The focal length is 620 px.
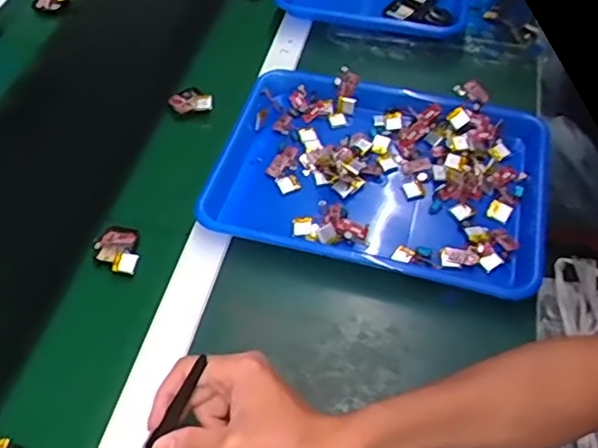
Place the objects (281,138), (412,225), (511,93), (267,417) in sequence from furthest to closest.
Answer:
(511,93), (281,138), (412,225), (267,417)

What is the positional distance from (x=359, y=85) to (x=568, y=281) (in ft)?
1.473

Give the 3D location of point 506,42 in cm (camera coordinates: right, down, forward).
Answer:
(26.8, -23.4, 80.6)

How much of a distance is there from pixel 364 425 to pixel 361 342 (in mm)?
108

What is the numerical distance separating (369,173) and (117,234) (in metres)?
0.265

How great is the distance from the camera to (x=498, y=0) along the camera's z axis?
0.817 metres

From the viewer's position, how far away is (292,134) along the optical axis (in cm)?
69.2

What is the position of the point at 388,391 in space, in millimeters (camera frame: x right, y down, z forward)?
(75, 141, 523)

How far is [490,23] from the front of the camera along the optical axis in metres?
0.830

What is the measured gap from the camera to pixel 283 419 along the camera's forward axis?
43.4 centimetres

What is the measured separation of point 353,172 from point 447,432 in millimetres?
283

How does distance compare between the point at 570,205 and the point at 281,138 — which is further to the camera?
the point at 570,205

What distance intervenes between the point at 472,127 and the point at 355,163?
14.5 centimetres

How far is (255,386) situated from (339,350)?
12.2cm

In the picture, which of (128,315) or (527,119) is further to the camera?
(527,119)

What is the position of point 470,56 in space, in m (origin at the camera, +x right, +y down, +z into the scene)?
(0.220, -0.215, 0.800)

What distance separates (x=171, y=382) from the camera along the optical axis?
1.487 feet

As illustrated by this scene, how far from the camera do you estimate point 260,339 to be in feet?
1.777

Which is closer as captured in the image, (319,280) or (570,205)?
(319,280)

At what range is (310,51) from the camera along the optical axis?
0.816 m

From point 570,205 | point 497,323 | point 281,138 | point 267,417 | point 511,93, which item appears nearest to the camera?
point 267,417

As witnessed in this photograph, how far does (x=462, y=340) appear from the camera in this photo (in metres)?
0.543

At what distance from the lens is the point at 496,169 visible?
25.78 inches
